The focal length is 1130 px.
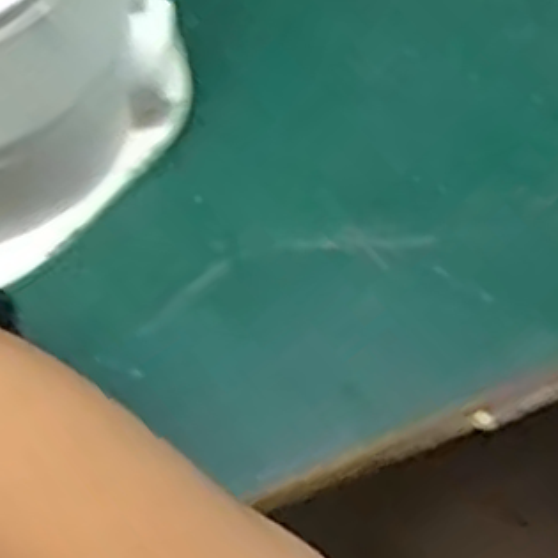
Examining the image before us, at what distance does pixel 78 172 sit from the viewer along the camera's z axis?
0.351m

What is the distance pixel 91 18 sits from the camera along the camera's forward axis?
32.2 centimetres

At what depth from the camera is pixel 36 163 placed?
334mm

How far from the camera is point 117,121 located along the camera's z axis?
36.7 cm

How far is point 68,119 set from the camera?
326 mm

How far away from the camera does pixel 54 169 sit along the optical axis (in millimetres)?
343

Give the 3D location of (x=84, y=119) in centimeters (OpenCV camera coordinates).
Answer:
(-5.8, -4.7, 32.9)

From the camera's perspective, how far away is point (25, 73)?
1.011ft

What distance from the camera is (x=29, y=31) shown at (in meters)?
0.298

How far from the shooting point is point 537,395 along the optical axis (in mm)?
356
